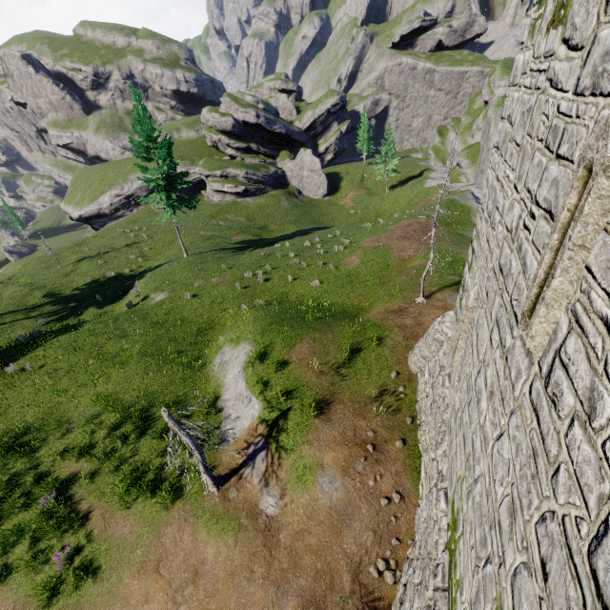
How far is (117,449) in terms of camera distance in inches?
543

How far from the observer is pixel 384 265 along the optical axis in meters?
24.0

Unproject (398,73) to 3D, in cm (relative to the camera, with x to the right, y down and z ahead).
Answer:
(1993, -4907, 6475)

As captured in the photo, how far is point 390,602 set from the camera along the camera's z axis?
8.73 m

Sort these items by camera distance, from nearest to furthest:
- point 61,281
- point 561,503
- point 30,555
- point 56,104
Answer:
point 561,503 → point 30,555 → point 61,281 → point 56,104

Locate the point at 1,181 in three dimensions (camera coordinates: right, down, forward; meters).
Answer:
(-78.32, -31.84, 78.69)

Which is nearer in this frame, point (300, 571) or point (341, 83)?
point (300, 571)

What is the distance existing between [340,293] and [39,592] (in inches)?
769

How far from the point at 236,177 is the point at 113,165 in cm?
2603

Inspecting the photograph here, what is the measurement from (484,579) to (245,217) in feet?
161

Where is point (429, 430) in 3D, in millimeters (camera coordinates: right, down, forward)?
(4161, 4193, 10203)

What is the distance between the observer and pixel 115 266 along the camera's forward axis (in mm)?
36062

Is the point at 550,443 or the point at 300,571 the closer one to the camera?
the point at 550,443

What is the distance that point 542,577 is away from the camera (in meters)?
2.79

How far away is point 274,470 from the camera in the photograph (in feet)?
36.6

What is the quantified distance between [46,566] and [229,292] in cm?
1737

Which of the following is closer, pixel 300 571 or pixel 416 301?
pixel 300 571

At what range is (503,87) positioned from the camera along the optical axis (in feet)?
153

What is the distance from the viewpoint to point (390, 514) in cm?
955

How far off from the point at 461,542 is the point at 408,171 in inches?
2493

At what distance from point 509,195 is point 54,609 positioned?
17483 millimetres

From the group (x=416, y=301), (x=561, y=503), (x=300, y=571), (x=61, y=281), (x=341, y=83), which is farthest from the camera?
(x=341, y=83)

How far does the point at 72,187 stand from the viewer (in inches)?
2264
